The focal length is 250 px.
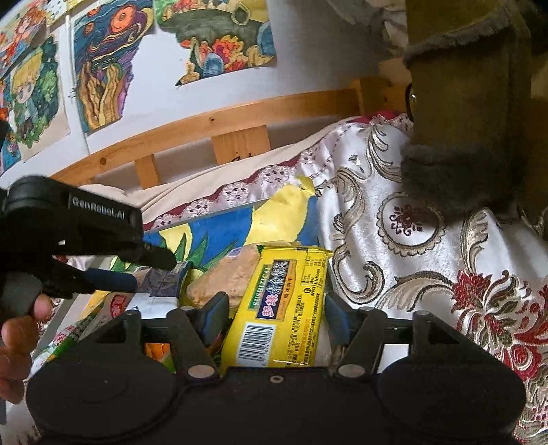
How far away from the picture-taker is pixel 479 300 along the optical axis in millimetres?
130

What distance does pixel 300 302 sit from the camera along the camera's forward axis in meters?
0.15

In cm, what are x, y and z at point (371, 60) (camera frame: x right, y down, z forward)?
(21.9, -41.0, 46.5)

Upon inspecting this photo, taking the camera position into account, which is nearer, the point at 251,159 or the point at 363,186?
the point at 363,186

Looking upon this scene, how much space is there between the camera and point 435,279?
0.16m

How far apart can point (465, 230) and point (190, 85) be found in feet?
1.88

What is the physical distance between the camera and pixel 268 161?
42.6 cm

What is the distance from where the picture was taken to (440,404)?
38 mm

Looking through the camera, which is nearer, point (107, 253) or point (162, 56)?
point (107, 253)

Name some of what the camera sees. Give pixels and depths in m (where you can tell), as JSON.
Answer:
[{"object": "embroidered cloth", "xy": [411, 274], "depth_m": 0.180}, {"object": "olive coat", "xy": [462, 120], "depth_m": 0.130}, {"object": "yellow biscuit packet", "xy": [284, 308], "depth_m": 0.147}, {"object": "blue packet", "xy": [164, 281], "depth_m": 0.196}, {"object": "clear-wrapped cake", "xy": [223, 277]}]

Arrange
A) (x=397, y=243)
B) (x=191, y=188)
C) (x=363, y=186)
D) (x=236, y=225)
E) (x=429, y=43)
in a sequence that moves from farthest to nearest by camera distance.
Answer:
1. (x=191, y=188)
2. (x=236, y=225)
3. (x=363, y=186)
4. (x=397, y=243)
5. (x=429, y=43)

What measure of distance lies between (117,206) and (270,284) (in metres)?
0.11

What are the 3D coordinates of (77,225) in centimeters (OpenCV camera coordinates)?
(-10.6, -0.6, 10.5)

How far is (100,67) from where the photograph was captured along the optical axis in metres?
0.41

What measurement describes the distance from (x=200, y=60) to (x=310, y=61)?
0.812ft

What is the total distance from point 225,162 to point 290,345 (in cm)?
45.3

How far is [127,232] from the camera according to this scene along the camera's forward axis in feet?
0.42

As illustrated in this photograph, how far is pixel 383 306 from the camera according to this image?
0.599 ft
